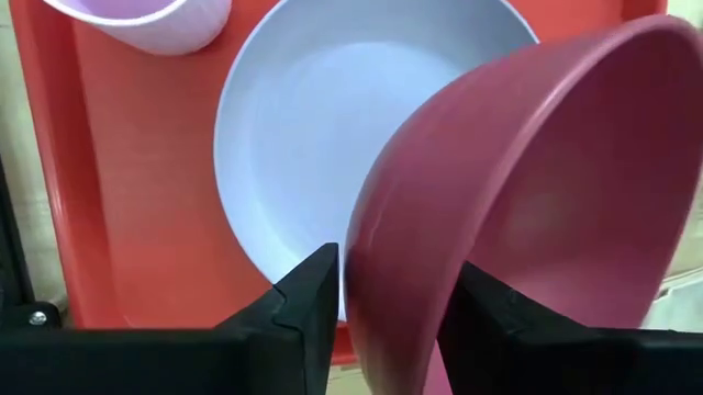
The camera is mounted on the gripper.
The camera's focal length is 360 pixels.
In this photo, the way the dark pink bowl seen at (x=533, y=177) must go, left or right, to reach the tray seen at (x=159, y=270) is left.
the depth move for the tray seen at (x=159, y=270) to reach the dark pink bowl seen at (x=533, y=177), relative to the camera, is closer
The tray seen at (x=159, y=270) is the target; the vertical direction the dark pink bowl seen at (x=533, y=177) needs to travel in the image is down.
